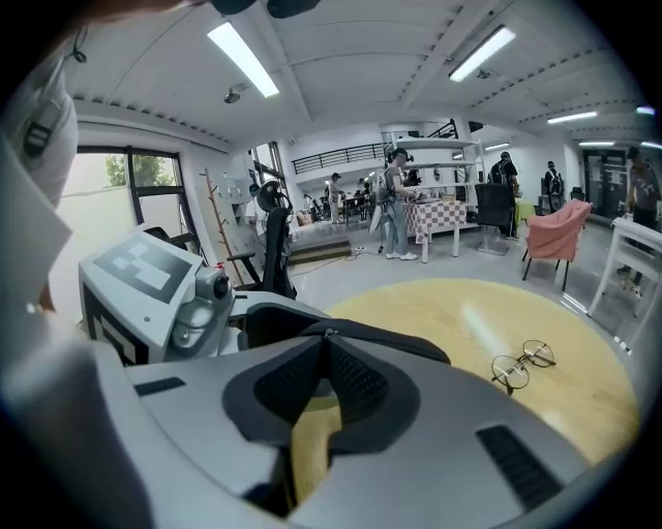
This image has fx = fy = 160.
Is pixel <320, 293> further back in the scene than pixel <300, 248>? (yes/no)
No.
Is pixel <405, 191> further back in the scene than pixel <457, 315>? (yes/no)
Yes.
Is pixel <332, 123> further back in the scene than pixel <433, 261>? (yes/no)
Yes.
Compute the depth of pixel <392, 261> in camera coordinates.
Approx. 2.22 metres.
Measure pixel <392, 261> to pixel <405, 191>, straight line.
Approx. 1.00 metres.
